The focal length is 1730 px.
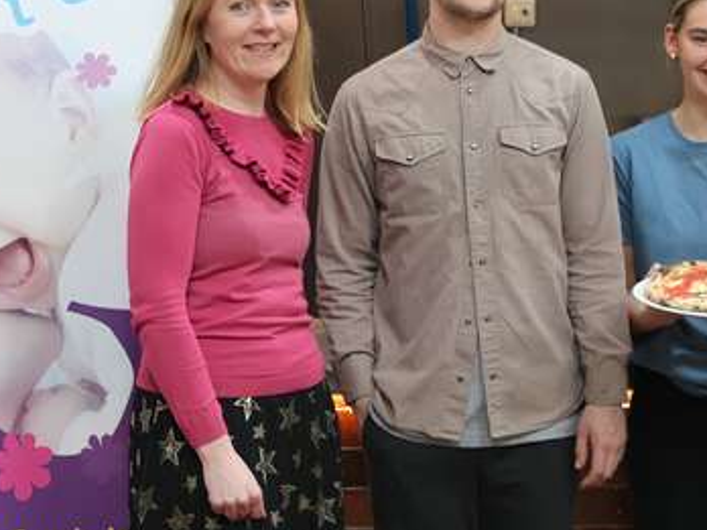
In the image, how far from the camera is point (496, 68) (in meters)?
2.82

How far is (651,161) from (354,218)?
524mm

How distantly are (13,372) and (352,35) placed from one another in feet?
10.3

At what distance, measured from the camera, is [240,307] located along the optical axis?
2.60 m

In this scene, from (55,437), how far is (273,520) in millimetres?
571

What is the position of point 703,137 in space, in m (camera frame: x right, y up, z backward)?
(0.60, 0.22, -2.93)

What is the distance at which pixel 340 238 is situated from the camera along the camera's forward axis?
2855 millimetres

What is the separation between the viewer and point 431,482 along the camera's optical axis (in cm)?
281

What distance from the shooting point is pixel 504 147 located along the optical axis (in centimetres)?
279

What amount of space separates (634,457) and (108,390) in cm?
92

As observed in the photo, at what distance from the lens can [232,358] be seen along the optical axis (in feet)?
8.57

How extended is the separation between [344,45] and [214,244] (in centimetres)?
346

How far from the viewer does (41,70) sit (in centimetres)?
295

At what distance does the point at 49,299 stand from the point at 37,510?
1.22 ft

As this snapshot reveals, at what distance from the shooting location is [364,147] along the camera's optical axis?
2829 millimetres

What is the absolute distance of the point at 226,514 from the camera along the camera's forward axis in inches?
102

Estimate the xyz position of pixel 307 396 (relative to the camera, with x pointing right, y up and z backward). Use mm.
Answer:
(-70, -204, -2691)

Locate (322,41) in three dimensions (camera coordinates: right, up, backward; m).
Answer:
(-0.11, 0.77, -5.95)
